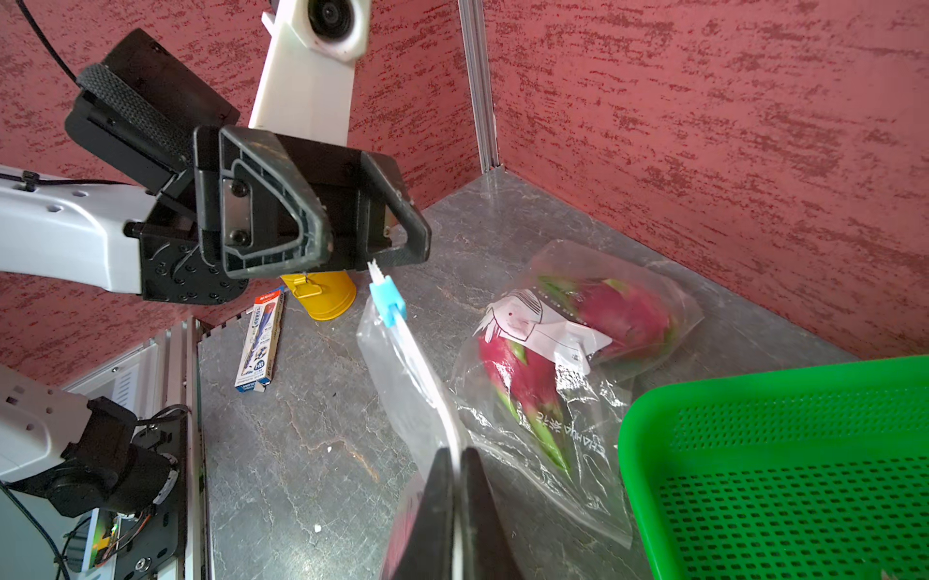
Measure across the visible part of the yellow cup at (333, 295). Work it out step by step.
Real size ~ 9.5 cm
Opposite edges: (296, 298), (356, 294)
Size in the image = sqrt((356 - 296)**2 + (298 - 294)**2) = 60 px
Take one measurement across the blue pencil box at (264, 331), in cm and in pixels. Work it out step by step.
Real size ~ 18.3 cm
Opposite edges: (250, 390), (275, 290)
Size in the image = sqrt((275 - 250)**2 + (390 - 290)**2) = 103 px
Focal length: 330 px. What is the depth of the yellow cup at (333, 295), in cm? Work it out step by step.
Distance from the camera = focal length * real size / size in the image = 330 * 9.5 / 60 = 52.2 cm
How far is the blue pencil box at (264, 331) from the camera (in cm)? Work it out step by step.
Distance from the camera = focal length * real size / size in the image = 330 * 18.3 / 103 = 58.6 cm
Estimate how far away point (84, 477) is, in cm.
32.6
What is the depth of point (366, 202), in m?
0.19
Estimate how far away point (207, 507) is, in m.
0.41
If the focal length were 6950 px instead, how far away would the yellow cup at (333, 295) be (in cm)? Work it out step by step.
Distance from the camera = focal length * real size / size in the image = 6950 * 9.5 / 60 = 1100.4 cm
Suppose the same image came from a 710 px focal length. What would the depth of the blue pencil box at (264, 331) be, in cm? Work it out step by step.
Distance from the camera = focal length * real size / size in the image = 710 * 18.3 / 103 = 126.1 cm
